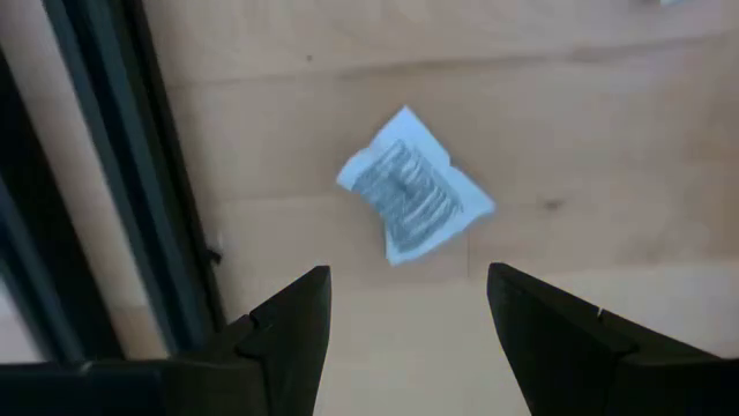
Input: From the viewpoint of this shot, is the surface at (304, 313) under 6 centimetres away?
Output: No
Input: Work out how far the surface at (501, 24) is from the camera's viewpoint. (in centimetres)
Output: 13.2
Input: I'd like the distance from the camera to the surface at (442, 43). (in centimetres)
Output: 13.4
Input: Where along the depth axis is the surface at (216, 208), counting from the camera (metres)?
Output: 0.156
